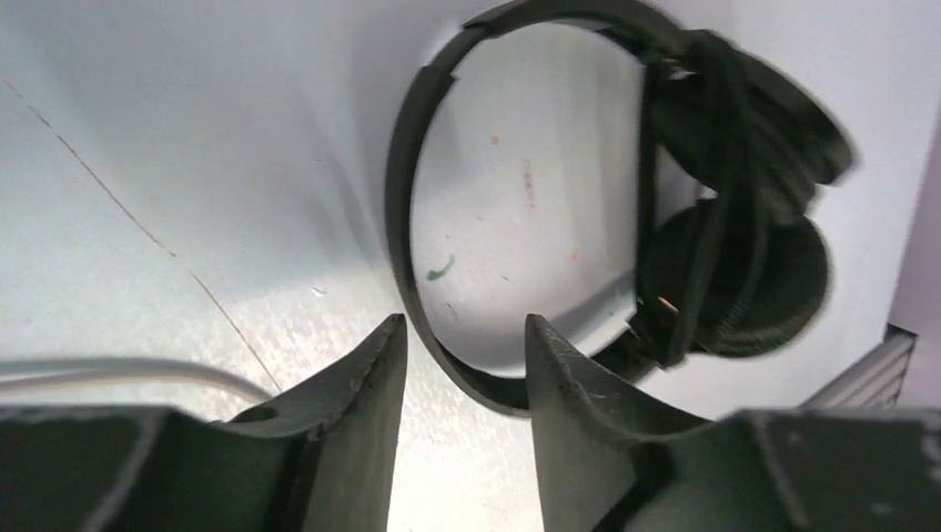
Of left or right, which half of the picture contains the large black ear cup located at (746, 335)?
a. right
b. left
Answer: a
Where would you grab the large black ear cup located at (746, 335), its left or right side, to pull it out toward the nearest side edge of the image?
a. right
b. left
Answer: a
If the gripper moved right, as seen from its wrist camera, would that carry it toward the black headphones located at (730, 279)?
a. no
b. yes
Answer: b
